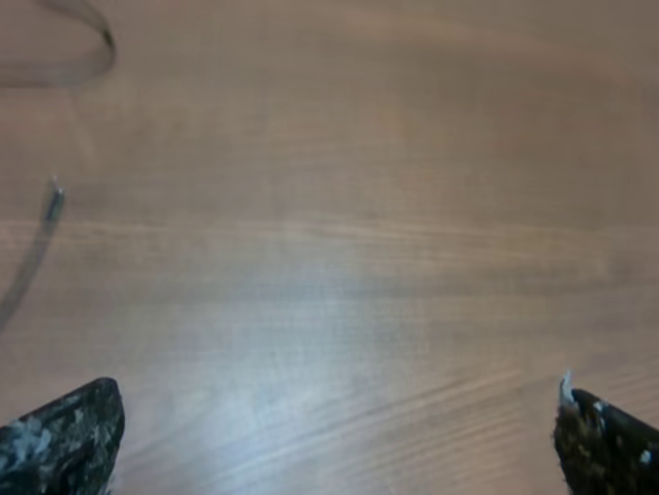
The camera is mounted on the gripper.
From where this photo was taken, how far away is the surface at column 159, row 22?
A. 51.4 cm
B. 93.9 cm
A

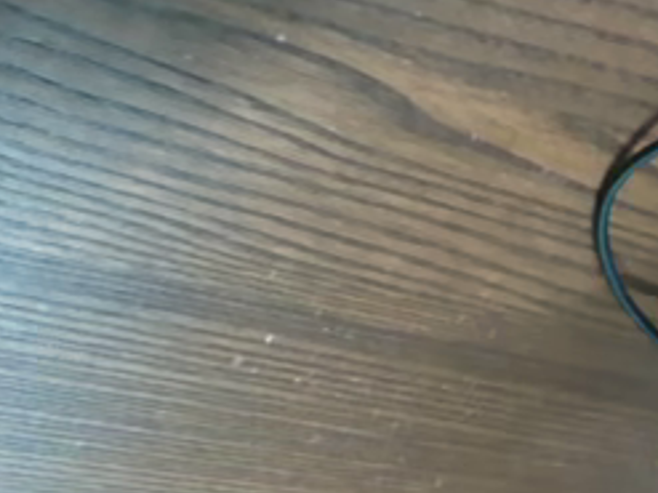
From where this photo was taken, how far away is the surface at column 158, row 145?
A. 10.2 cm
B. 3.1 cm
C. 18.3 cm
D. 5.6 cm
C

